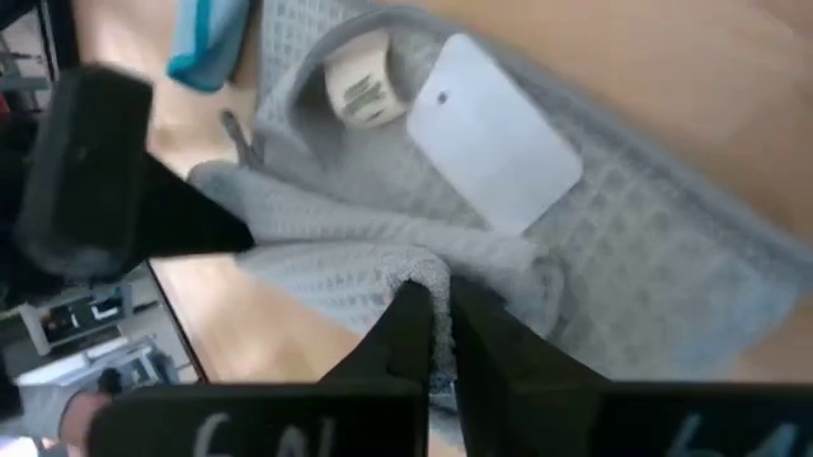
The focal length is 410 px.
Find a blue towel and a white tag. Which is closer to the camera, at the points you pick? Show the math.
Blue towel: pixel (210, 23), depth ≈ 19.8 cm
White tag: pixel (489, 141), depth ≈ 11.9 cm
Depths: 11.9 < 19.8
Closer to the camera: white tag
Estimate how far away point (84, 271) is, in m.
0.132
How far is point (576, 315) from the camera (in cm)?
11.2
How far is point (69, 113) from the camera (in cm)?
12.4
